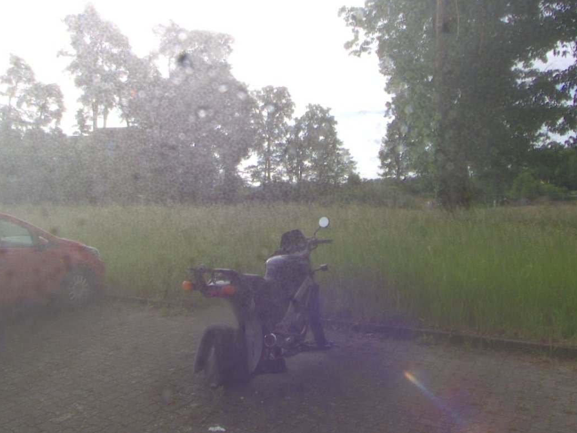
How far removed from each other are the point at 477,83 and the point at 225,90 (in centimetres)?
3533

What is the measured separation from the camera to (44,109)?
70.4 m

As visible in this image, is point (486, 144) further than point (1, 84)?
No

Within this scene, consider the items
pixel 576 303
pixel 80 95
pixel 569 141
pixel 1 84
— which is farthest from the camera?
pixel 1 84

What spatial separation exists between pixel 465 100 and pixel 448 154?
5.11m

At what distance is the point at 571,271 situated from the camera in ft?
22.6

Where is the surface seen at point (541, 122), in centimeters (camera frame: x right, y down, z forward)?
(1035, -374, 2320)

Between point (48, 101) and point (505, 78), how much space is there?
66.6 metres

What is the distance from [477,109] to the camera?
1994 centimetres

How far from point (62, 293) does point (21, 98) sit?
76129 mm

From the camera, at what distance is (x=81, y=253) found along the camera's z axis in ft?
24.9

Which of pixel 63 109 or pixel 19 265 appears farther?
pixel 63 109

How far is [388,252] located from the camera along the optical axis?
7175 millimetres

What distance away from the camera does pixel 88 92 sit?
5319 cm

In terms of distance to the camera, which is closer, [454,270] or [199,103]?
[454,270]

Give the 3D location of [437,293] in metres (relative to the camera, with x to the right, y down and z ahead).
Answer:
(1.73, 0.85, 6.56)

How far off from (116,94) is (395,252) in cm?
5263

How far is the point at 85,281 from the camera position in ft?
24.9

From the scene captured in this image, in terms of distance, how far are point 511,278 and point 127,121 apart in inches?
2637

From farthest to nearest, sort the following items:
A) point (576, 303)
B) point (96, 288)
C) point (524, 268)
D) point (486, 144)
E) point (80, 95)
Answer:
point (80, 95)
point (486, 144)
point (96, 288)
point (524, 268)
point (576, 303)

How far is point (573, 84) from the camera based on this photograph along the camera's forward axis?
25.2 meters

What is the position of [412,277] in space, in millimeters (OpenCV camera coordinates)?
(1502, 716, 6844)

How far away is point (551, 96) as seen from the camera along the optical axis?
84.4 ft
